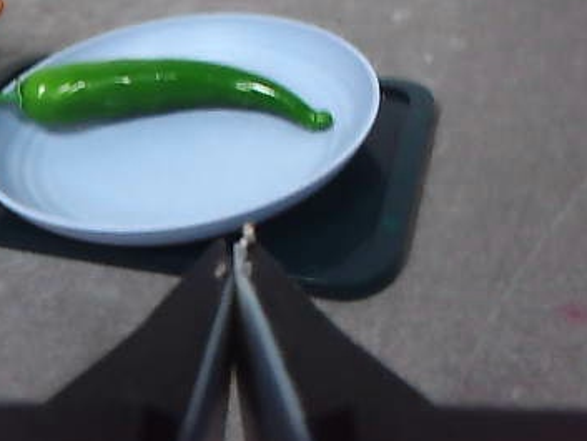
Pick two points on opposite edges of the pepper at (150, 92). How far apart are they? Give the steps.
True span ≈ 14.8 cm
Edges: (9, 90), (296, 95)
Span in the image = sqrt((296 - 9)^2 + (95 - 90)^2) = 287 px
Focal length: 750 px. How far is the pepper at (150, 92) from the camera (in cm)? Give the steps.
Distance from the camera = focal length * true span / span in the image = 750 * 14.8 / 287 = 38.7 cm
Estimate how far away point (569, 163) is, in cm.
34.7
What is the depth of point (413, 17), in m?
0.491
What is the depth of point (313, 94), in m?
0.396
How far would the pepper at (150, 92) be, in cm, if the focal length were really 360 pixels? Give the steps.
Distance from the camera = focal length * true span / span in the image = 360 * 14.8 / 287 = 18.6 cm
